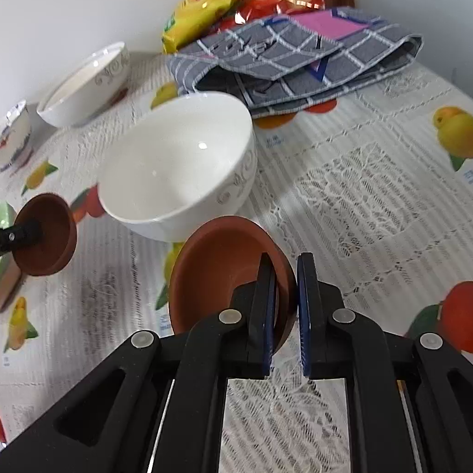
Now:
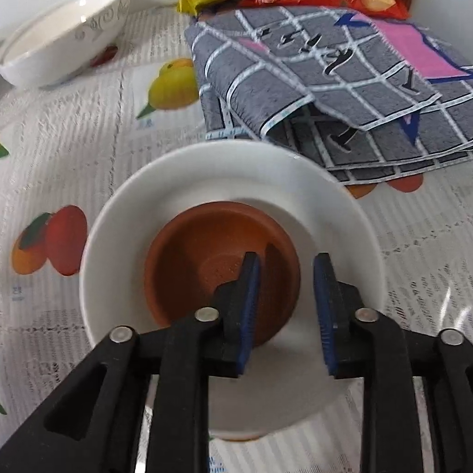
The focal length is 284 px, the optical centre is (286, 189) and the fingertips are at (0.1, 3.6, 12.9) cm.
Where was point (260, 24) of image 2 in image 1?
[212, 43]
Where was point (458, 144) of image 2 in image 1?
[358, 69]
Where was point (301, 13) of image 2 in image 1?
[239, 28]
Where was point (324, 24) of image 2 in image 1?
[254, 29]
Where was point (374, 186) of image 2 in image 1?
[294, 114]
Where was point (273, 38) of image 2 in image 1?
[220, 49]
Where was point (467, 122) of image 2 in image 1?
[365, 53]
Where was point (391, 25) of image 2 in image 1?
[308, 14]
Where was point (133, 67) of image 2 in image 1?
[140, 96]
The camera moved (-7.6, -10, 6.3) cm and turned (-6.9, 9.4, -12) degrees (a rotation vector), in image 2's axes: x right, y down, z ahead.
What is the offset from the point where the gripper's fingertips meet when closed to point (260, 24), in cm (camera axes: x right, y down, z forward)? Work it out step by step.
Match in image 1: (212, 43)
Lens distortion: too large to triangulate
Depth ≈ 21.6 cm
Right of the camera ≈ -2.3 cm
Down from the camera ≈ -14.4 cm
Offset = (right, down, depth) - fingertips = (-2.3, -14.4, 21.6) - (0.1, 3.6, 12.9) = (-2.4, -18.0, 8.7) cm
Is that point where the fingertips would close? no
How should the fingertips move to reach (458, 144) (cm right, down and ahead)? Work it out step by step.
Match in image 1: (358, 69)
Lens distortion: too large to triangulate
Depth ≈ 18.5 cm
Right of the camera ≈ 13.1 cm
Down from the camera ≈ -3.4 cm
Offset = (right, down, depth) - fingertips = (13.1, -3.4, 18.5) - (0.1, 3.6, 12.9) = (13.0, -7.0, 5.6) cm
Is that point where the fingertips would close? no
